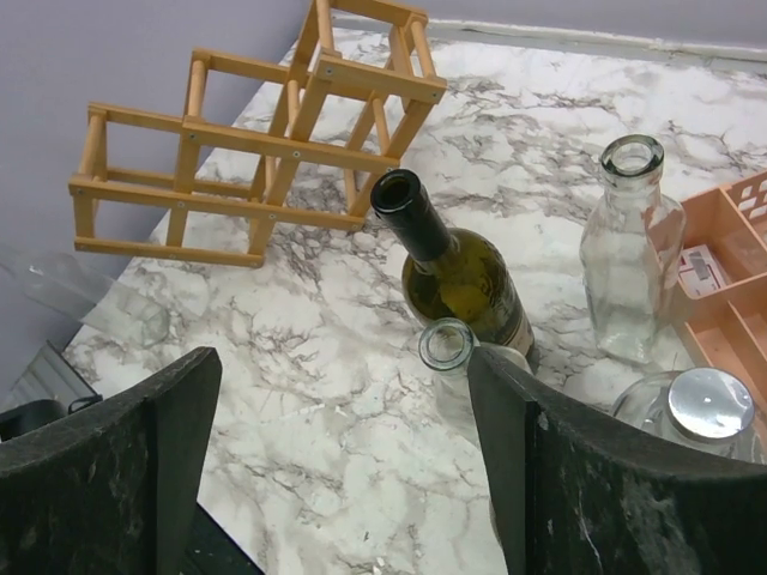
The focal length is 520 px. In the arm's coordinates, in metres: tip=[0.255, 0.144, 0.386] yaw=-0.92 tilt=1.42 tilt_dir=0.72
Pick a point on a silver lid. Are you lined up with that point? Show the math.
Silver lid: pixel (701, 409)
Where the gripper would land if lowered straight down: (535, 514)
Offset right in the picture ~ 0.107 m
Offset up in the picture ~ 0.010 m
Picture right, in the arm's axes = (cos(yaw), sin(yaw)) = (cos(-0.92), sin(-0.92)) = (0.606, -0.796)
Picture up, in the arm's axes = (-sin(yaw), cos(yaw)) = (0.796, 0.606)
Move = offset right * picture right + offset up * picture up = 0.107 * (0.606, -0.796) + 0.010 * (0.796, 0.606) = (0.073, -0.079) m
Goal = tip + move = (0.255, 0.144) + (0.073, -0.079) = (0.328, 0.065) m
Distance to move = sqrt(0.073**2 + (-0.079)**2) = 0.108 m
Lined up (within 0.02 m)? 0.108 >= 0.02, so no
